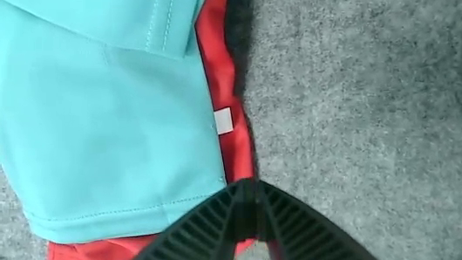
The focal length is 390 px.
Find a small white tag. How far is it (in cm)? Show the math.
Pixel: (222, 120)
Edges: (221, 109), (226, 133)
Apparent size = sqrt((226 - 221)^2 + (133 - 109)^2) = 25 px
Real size ≈ 1.4 cm
Distance = focal length * real size / apparent size = 390 * 1.4 / 25 = 21.8 cm
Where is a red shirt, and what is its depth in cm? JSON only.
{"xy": [222, 67], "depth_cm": 20.6}
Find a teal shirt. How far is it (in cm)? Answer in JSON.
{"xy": [97, 85], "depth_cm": 18.6}
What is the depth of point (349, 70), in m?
0.213
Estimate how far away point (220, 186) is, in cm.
21.7
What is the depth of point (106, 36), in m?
0.173
